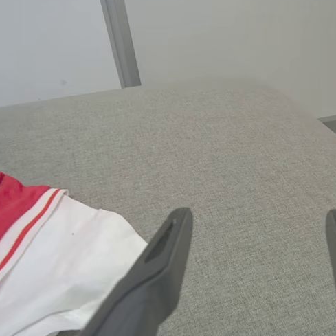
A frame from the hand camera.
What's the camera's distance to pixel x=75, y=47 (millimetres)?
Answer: 653 millimetres
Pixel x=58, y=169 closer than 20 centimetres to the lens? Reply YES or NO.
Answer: NO
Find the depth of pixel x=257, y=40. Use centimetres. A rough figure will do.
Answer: 71 centimetres
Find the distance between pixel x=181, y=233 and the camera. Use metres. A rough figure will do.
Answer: 0.10 metres
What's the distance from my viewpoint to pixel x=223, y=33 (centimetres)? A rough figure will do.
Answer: 69 centimetres
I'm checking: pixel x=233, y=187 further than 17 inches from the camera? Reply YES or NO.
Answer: NO
